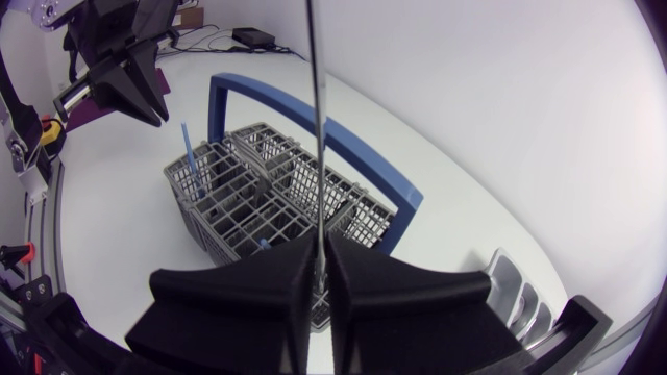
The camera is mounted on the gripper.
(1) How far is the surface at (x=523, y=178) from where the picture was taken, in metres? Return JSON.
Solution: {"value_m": 0.467}
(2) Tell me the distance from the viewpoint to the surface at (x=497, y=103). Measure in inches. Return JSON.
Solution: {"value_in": 18.4}
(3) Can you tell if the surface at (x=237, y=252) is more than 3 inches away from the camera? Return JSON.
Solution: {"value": true}
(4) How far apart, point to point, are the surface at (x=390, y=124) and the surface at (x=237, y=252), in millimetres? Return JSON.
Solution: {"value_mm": 579}
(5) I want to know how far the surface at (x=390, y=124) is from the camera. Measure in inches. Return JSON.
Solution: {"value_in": 25.6}
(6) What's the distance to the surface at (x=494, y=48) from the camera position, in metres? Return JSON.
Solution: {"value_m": 0.411}
